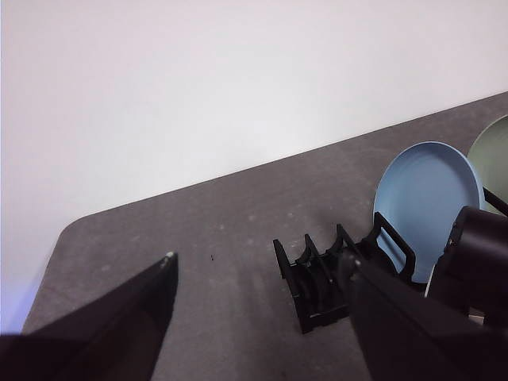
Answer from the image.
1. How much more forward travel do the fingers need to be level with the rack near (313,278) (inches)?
about 14.0 in
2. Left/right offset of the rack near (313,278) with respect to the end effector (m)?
0.082 m to the right
